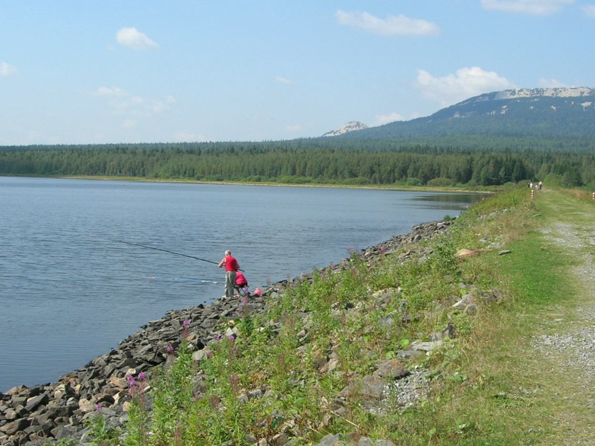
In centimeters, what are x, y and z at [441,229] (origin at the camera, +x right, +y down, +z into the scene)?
(679, 32, 3640)

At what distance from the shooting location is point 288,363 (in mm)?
10720

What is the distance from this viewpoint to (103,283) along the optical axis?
90.3ft

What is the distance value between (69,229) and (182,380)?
1573 inches

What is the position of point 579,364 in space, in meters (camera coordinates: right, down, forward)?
(3.15, 1.59, 8.54)

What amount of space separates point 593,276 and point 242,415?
9293 millimetres

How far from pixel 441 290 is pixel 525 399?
19.1 feet

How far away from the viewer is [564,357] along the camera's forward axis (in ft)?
29.1

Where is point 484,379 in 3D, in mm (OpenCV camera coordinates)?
(1941, 1625, 7970)

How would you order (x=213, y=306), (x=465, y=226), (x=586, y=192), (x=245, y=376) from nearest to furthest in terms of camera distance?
(x=245, y=376), (x=213, y=306), (x=465, y=226), (x=586, y=192)

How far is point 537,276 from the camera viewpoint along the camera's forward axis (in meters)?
14.6

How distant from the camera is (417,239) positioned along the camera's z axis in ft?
111

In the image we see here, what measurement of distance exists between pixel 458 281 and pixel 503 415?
719 centimetres

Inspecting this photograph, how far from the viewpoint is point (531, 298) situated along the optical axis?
12.3 meters

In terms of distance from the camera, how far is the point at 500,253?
1853 cm

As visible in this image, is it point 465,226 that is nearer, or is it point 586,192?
point 465,226

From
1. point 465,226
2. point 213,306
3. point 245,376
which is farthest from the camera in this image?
point 465,226

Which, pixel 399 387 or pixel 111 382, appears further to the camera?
pixel 111 382

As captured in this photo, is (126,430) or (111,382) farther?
(111,382)

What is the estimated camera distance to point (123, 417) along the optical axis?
1112cm

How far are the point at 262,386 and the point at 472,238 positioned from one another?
1371cm

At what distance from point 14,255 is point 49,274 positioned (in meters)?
6.18

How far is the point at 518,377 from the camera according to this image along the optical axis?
8083mm
